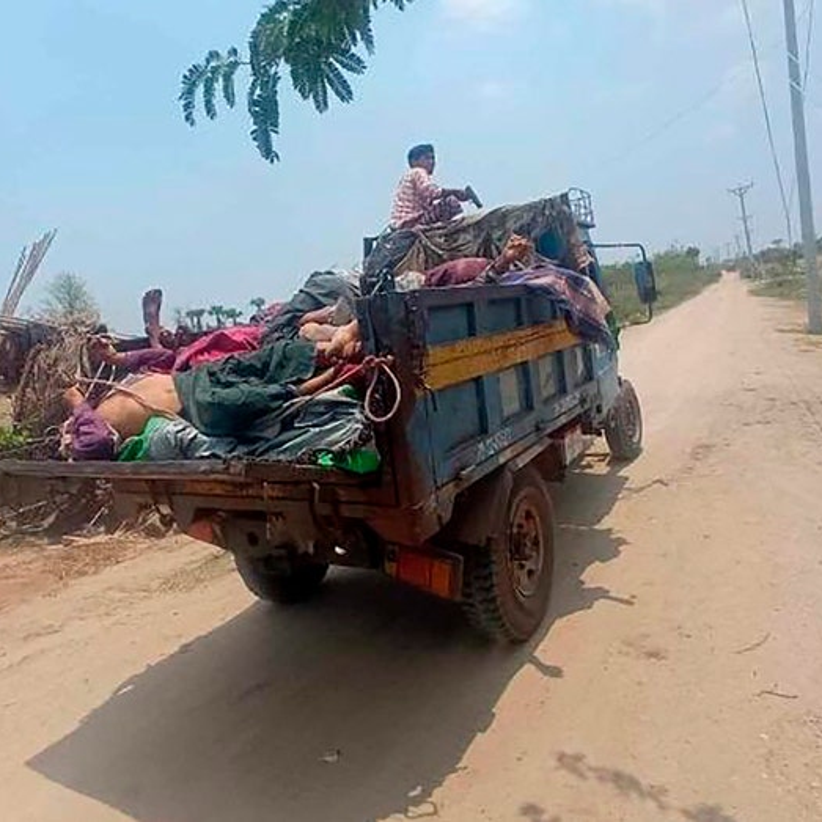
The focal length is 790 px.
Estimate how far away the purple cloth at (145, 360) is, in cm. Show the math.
Opposite edges: (114, 358), (176, 357)
Actual size ≈ 36.1 cm
Size in the image = √((176 − 114)² + (358 − 357)²) = 62 px
Distance from the camera = focal length × actual size ÷ size in the image = 790 × 36.1 ÷ 62 = 460.0 cm
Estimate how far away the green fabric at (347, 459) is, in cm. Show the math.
Opposite edges: (316, 464), (380, 456)
Actual size ≈ 23.8 cm
Size in the image = √((380 − 316)² + (464 − 456)²) = 64 px
Distance from the camera = focal length × actual size ÷ size in the image = 790 × 23.8 ÷ 64 = 293.8 cm
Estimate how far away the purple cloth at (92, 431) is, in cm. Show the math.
Opposite edges: (85, 401), (85, 460)
Actual size ≈ 27.3 cm
Size in the image = 460 − 401 = 59 px
Distance from the camera = focal length × actual size ÷ size in the image = 790 × 27.3 ÷ 59 = 365.5 cm
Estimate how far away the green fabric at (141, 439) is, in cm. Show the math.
Opposite edges: (116, 460), (166, 418)
Actual size ≈ 29.4 cm
Size in the image = √((166 − 116)² + (460 − 418)²) = 65 px
Distance from the camera = focal length × actual size ÷ size in the image = 790 × 29.4 ÷ 65 = 357.3 cm
